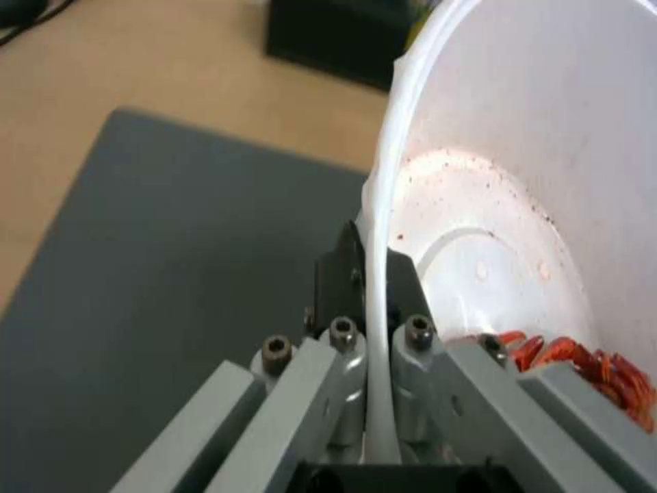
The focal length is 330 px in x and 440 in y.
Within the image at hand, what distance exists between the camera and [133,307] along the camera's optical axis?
28.0 centimetres

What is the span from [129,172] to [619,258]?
16.68 inches

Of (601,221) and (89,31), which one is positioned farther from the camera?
(89,31)

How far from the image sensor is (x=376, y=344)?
0.107m

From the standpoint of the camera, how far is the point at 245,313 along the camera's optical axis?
0.994 feet

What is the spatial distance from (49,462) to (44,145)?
0.240 meters

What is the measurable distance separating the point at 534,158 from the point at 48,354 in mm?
372

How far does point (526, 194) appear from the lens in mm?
238

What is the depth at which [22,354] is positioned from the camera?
0.803 ft

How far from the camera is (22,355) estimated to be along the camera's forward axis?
0.802 ft

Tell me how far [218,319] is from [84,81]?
287 millimetres

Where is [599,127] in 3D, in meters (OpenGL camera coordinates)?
(0.174, 0.058, -0.212)

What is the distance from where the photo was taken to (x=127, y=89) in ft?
1.306

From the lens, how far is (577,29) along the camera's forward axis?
189 mm

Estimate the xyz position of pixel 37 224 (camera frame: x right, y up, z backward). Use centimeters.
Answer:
(-26.1, 1.6, -29.5)

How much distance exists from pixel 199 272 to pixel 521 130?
0.906 ft

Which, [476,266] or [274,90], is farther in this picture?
[274,90]

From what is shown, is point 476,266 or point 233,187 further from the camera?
point 233,187

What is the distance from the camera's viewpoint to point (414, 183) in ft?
0.688

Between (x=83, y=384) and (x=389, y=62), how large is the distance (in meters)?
0.460

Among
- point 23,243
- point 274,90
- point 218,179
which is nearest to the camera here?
point 23,243

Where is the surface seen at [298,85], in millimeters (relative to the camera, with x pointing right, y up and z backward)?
(-43, 177, -483)

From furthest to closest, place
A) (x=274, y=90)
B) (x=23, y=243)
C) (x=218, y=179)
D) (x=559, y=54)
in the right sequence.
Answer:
(x=274, y=90), (x=218, y=179), (x=23, y=243), (x=559, y=54)
